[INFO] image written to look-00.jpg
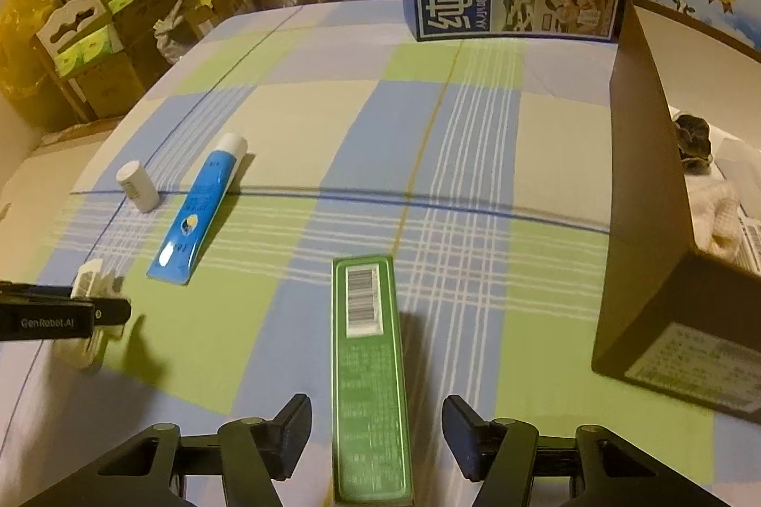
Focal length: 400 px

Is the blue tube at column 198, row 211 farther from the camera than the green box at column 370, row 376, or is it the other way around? The blue tube
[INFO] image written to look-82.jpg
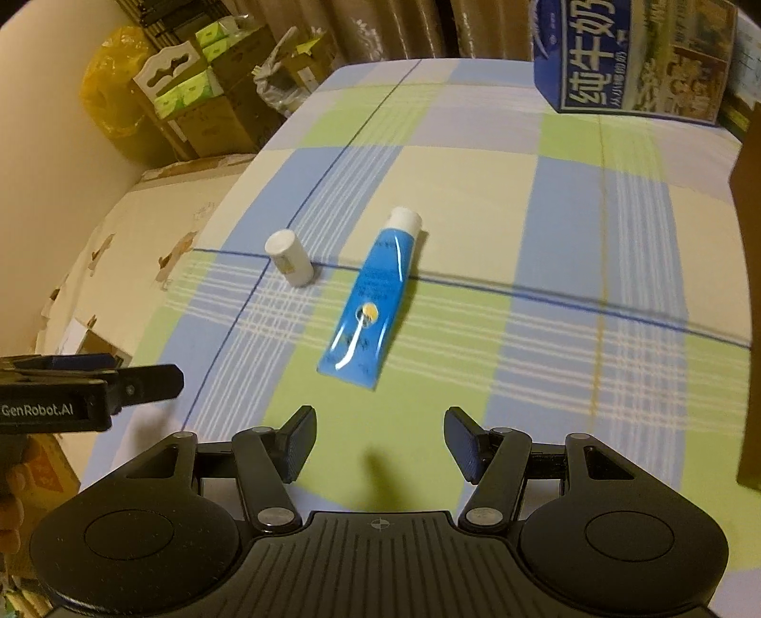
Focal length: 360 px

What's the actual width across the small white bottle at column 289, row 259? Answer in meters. 0.03 metres
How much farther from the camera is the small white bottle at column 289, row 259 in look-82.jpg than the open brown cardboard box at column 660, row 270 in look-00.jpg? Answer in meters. 0.14 metres
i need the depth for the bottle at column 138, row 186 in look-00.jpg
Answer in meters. 0.30 metres
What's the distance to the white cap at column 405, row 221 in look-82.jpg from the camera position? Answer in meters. 0.27 metres
